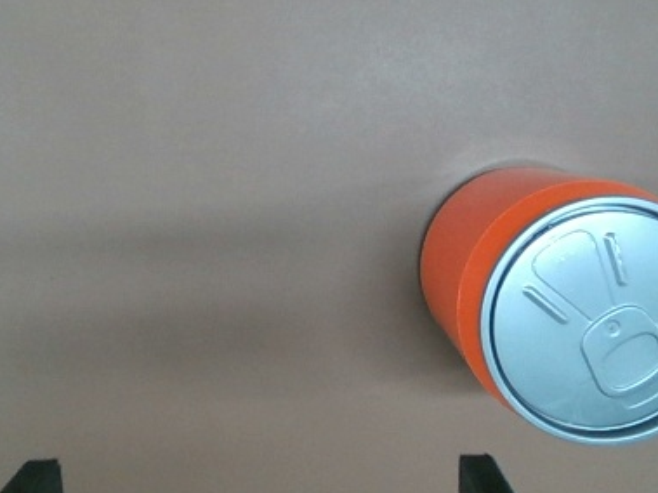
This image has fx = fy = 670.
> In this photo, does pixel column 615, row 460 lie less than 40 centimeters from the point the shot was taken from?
no
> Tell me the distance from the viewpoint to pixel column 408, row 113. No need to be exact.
about 61 centimeters
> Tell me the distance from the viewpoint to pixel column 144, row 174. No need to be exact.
about 62 centimeters
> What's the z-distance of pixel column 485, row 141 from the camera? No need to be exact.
about 62 centimeters
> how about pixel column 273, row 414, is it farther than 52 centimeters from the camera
yes
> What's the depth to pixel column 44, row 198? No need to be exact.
about 62 centimeters
